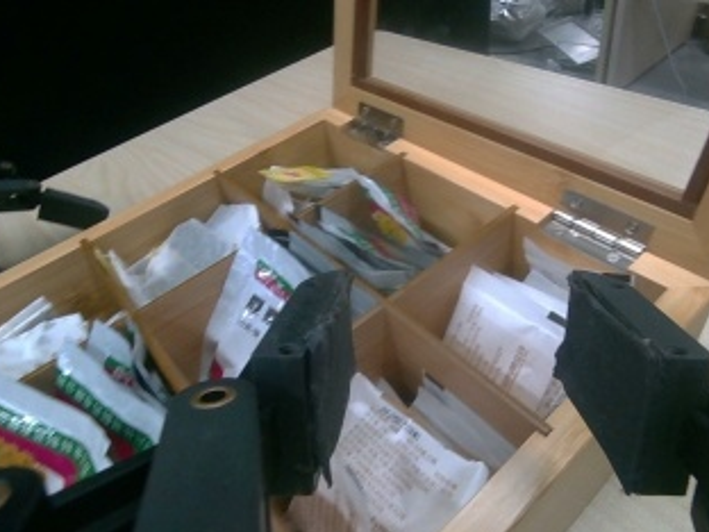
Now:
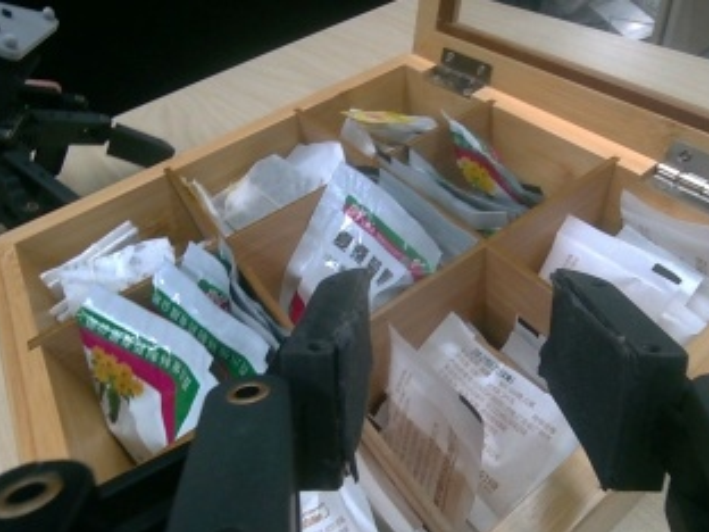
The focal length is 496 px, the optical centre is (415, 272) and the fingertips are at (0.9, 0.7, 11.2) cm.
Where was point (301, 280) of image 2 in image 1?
[217, 345]
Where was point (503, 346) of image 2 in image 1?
[413, 402]
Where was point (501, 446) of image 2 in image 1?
[406, 505]
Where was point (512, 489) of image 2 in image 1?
out of view
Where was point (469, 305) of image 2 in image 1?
[379, 362]
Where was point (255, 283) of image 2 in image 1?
[162, 357]
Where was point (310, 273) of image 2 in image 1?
[226, 339]
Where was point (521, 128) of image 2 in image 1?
[430, 179]
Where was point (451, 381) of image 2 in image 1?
[361, 440]
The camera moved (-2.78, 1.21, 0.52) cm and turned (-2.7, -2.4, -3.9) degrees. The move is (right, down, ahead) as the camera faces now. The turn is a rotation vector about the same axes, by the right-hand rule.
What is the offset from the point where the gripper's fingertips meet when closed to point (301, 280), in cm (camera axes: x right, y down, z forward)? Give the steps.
Same point in image 1: (217, 345)
Lens distortion: small
Corrected for the turn = (217, 345) rotated by (2.7, 2.4, 3.9) degrees = (238, 308)
Shift in x = 238 - 301 = -63 px
Pixels from centre = 238 - 415 = -177 px
Depth = (focal length · move right - pixels from centre · move ahead) / shift = (496 · (-2.78) - (-177) · 0.52) / (-63) = (-1378.88 - (-92.04)) / (-63) = -1286.84 / (-63) = 20.4 cm
Right of the camera = (x - centre x) · depth / focal length = (301 - 415) · 20.4 / 496 = -4.7 cm
Down from the camera = (y - centre y) · depth / focal length = (280 - 272) · 20.4 / 496 = 0.3 cm
From the fingertips = (right, down, depth) - fingertips = (-4.7, 0.3, 20.4) - (0.9, 0.7, 11.2) = (-5.6, -0.4, 9.2) cm
Between the fingers? no
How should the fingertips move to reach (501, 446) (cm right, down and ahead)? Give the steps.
Same point in image 1: (406, 505)
Lens distortion: small
Corrected for the turn = (406, 505) rotated by (2.7, 2.4, 3.9) degrees = (412, 477)
Shift in x = 412 - 501 = -89 px
Pixels from centre = 412 - 415 = -3 px
Depth = (focal length · move right - pixels from centre · move ahead) / shift = (496 · (-2.78) - (-3) · 0.52) / (-89) = (-1378.88 - (-1.56)) / (-89) = -1377.32 / (-89) = 15.5 cm
Right of the camera = (x - centre x) · depth / focal length = (501 - 415) · 15.5 / 496 = 2.7 cm
Down from the camera = (y - centre y) · depth / focal length = (446 - 272) · 15.5 / 496 = 5.4 cm
From the fingertips = (right, down, depth) - fingertips = (2.7, 5.4, 15.5) - (0.9, 0.7, 11.2) = (1.8, 4.7, 4.3) cm
Between the fingers? no
